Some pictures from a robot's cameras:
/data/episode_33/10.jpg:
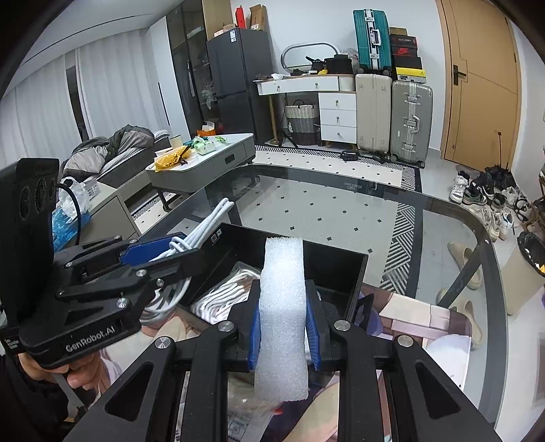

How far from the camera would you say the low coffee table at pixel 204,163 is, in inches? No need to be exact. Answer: 40 in
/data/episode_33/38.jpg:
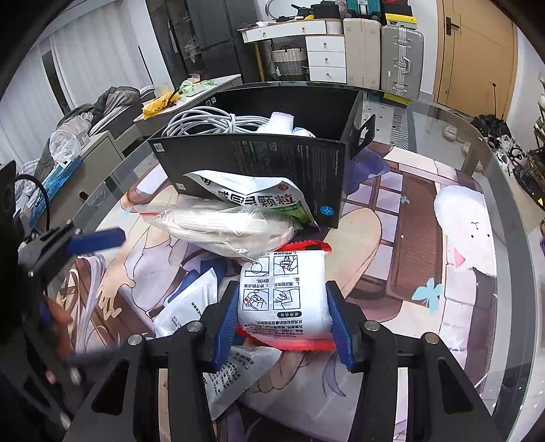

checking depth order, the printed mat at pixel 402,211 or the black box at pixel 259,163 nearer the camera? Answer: the black box
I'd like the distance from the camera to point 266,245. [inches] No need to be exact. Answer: 5 in
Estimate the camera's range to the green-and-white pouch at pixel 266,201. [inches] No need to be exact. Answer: 5 in
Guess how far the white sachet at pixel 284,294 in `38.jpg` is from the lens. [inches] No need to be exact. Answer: 4 in
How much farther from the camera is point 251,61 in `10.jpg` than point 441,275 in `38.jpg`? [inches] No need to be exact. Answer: 59 in
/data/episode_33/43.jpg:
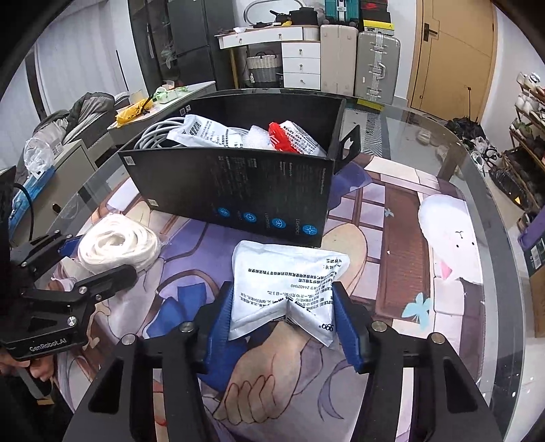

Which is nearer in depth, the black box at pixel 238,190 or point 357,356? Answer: point 357,356
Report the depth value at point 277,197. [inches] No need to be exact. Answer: 5 in
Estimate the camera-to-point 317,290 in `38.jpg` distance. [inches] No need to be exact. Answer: 4 in
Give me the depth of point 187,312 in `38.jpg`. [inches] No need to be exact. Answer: 5 in
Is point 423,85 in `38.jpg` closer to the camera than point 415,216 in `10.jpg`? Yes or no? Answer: no
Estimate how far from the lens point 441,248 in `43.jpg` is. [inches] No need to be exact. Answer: 6 in
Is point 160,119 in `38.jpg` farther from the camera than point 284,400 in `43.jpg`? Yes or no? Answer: yes
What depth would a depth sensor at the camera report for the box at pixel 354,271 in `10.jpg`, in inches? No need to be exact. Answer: 8 in
